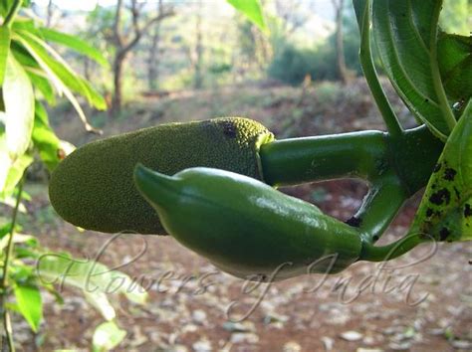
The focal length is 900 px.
the small green jackfruit width (real)	4.2 cm
the green stem located at (324, 158) span across	1.7 cm
the small green jackfruit overall length	8.9 cm
physical length of the green stem located at (324, 158)	4.8 cm
the green leaf located at (88, 276) distance to camera	68.9 cm
